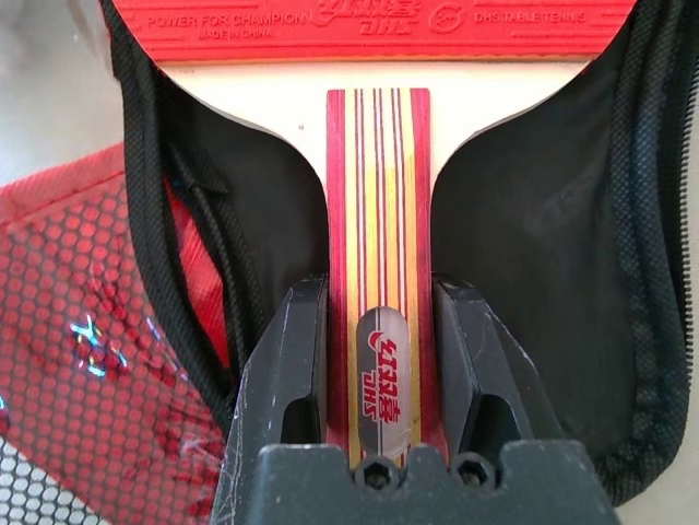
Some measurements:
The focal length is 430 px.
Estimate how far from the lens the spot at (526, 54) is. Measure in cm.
10.1

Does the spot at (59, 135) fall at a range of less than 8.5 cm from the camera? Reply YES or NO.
NO

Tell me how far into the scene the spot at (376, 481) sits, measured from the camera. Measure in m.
0.063

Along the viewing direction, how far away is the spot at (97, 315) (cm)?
13.7

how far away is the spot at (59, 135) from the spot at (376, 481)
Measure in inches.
6.3

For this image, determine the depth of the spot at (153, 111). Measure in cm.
12.8

